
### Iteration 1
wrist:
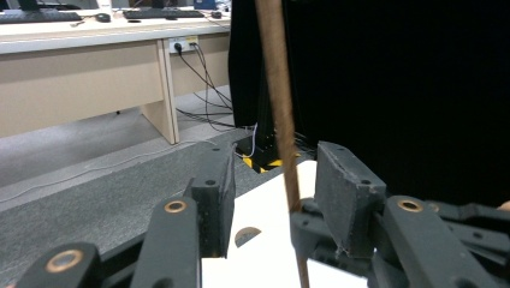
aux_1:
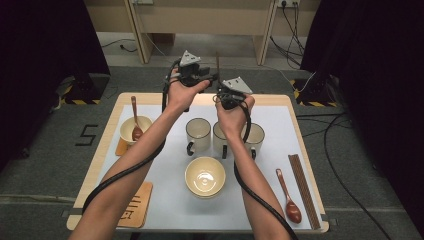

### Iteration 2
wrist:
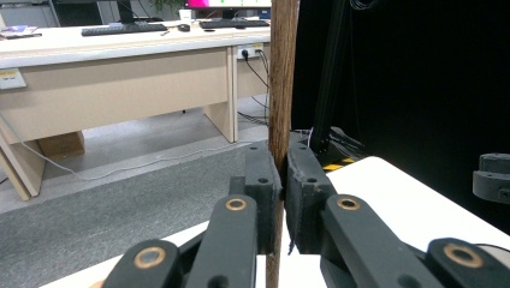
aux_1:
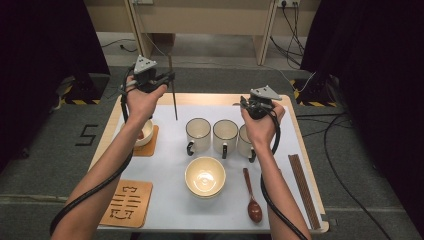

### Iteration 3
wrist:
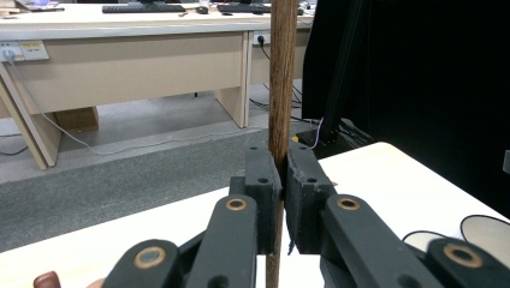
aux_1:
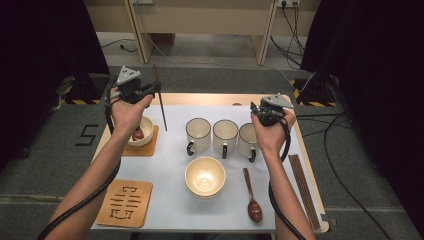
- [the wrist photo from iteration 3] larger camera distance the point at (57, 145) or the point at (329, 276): the point at (57, 145)
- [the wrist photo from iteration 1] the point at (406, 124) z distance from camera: 1.0 metres
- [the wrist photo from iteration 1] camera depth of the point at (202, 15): 1.6 metres
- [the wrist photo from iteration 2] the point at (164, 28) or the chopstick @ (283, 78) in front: the chopstick @ (283, 78)
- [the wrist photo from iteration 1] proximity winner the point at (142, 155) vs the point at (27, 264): the point at (27, 264)
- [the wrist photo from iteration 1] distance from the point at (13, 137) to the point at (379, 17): 2.2 metres
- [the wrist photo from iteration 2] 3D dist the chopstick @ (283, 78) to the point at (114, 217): 1.4 metres
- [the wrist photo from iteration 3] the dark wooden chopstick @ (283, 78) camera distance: 0.1 metres
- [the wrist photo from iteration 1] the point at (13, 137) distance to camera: 1.7 metres
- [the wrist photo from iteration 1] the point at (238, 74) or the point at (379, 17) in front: the point at (379, 17)
